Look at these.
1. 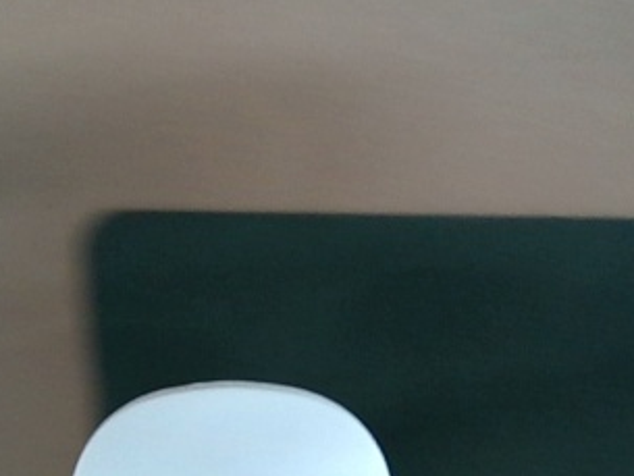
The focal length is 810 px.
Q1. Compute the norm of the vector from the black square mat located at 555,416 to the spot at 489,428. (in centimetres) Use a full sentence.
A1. Measured in 3D, the distance from the black square mat located at 555,416 to the spot at 489,428 is 1.9 centimetres.

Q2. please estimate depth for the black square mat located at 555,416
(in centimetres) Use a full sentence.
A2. Looking through the camera, the black square mat located at 555,416 is about 22.2 centimetres away.

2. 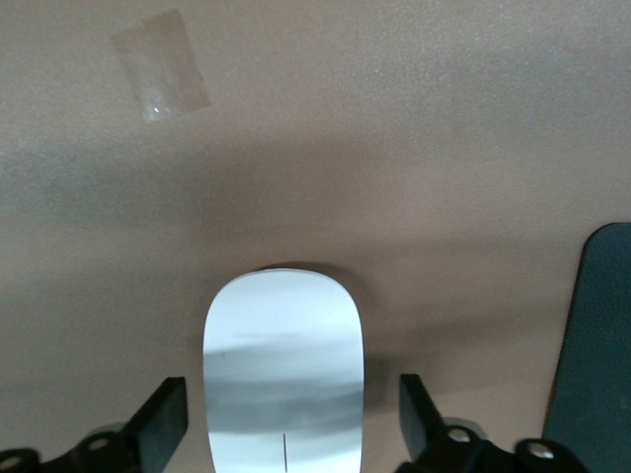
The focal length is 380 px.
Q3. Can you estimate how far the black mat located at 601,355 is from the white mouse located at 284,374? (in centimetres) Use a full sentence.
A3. The distance from the white mouse located at 284,374 to the black mat located at 601,355 is 13.1 centimetres.

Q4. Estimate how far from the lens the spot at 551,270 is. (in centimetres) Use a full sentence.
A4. From the viewpoint of this photo, the spot at 551,270 is 14.6 centimetres away.

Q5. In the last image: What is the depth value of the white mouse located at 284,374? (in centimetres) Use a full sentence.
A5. The distance between the lens and the white mouse located at 284,374 is 14.0 centimetres.

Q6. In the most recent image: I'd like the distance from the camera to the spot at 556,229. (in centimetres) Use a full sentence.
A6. The camera is separated from the spot at 556,229 by 14.2 centimetres.

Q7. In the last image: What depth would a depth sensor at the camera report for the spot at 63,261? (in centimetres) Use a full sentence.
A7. Relative to the camera, the spot at 63,261 sits at a depth of 14.4 centimetres.

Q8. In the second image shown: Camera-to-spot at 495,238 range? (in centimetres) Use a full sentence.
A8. The estimated depth of the spot at 495,238 from the camera is 14.3 centimetres.

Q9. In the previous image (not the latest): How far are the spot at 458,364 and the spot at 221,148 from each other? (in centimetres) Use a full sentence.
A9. In the real scene, the spot at 458,364 and the spot at 221,148 are separated by 8.5 centimetres, point to point.

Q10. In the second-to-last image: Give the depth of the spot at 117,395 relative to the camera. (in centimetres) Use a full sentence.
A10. In camera coordinates, the spot at 117,395 has a depth of 21.7 centimetres.

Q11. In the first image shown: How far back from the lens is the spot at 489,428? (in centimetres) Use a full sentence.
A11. The spot at 489,428 sits 22.2 centimetres from the camera.

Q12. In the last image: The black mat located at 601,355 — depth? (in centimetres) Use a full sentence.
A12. The depth at the black mat located at 601,355 is 15.7 centimetres.

